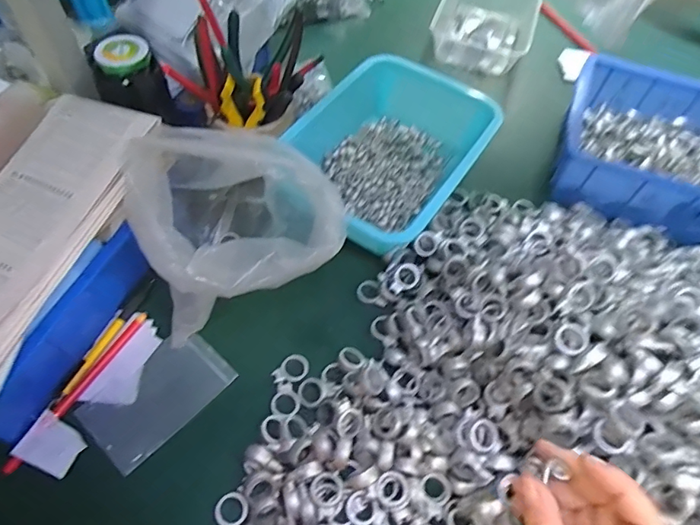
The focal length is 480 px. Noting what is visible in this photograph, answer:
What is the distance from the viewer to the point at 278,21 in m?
0.623

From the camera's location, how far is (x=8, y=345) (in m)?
0.357

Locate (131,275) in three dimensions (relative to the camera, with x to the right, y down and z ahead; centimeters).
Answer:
(-22.5, 1.3, 48.4)

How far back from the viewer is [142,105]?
47.6cm

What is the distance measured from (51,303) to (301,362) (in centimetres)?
22.4

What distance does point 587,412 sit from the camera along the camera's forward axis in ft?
1.269

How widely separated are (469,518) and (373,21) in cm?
75.2

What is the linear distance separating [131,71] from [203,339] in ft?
0.904

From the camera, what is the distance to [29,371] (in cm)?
42.3

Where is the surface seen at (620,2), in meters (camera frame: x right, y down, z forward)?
(0.141, -0.135, 0.251)

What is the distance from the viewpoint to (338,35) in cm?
80.9

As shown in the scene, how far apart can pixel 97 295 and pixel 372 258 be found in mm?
288

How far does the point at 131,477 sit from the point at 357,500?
19.5 centimetres

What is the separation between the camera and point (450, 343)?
45.8 cm

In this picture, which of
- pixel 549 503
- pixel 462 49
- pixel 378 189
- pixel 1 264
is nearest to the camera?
pixel 549 503

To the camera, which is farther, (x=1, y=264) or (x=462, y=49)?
(x=462, y=49)

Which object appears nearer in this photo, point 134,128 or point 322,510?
point 322,510

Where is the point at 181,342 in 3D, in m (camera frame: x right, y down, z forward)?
(-0.169, 0.081, 0.473)

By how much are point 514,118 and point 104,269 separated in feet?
2.120

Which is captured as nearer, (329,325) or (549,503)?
(549,503)

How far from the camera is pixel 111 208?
41.5 centimetres

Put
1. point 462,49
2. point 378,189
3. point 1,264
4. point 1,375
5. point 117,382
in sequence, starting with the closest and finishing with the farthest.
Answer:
point 1,375, point 1,264, point 117,382, point 378,189, point 462,49

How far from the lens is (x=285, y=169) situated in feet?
1.303
